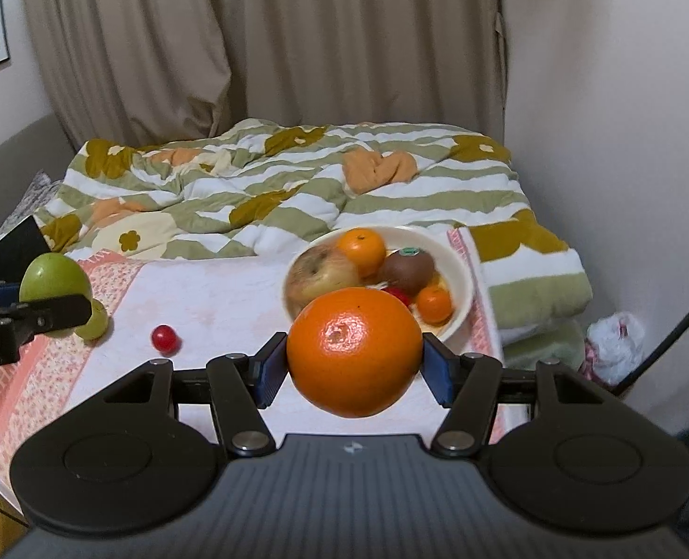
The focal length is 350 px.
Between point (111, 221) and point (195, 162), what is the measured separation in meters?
0.378

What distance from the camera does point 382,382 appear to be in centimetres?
11.3

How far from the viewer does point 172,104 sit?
1.248 m

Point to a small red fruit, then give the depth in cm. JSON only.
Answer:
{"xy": [164, 338], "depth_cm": 34.3}

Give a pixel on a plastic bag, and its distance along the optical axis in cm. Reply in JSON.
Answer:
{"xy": [617, 343], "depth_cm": 55.1}

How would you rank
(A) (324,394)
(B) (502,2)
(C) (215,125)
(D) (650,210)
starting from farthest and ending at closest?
1. (C) (215,125)
2. (B) (502,2)
3. (D) (650,210)
4. (A) (324,394)

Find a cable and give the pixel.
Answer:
(670, 335)

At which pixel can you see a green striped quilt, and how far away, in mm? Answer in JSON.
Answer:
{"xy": [300, 198], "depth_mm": 819}

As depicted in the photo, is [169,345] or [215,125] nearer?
[169,345]

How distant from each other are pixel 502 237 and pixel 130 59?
61.38 inches

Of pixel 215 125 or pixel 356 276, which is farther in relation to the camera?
pixel 215 125

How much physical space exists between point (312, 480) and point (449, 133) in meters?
1.267

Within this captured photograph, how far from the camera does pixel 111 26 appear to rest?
37.18 inches

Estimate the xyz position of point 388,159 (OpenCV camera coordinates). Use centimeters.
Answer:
(12.5, -33.8, 94.2)

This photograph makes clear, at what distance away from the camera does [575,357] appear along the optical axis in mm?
560

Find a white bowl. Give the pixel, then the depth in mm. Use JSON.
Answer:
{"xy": [462, 287], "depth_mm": 347}

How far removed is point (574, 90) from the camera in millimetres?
665

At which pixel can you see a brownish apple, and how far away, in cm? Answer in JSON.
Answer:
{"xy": [321, 275], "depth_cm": 32.7}

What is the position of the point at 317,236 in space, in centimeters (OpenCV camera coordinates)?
(-6.0, -9.6, 78.2)

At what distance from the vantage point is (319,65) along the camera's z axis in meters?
1.232

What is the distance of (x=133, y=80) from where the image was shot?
1138 mm

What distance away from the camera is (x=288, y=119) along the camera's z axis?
1420 mm

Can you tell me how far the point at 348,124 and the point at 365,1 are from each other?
0.554 metres
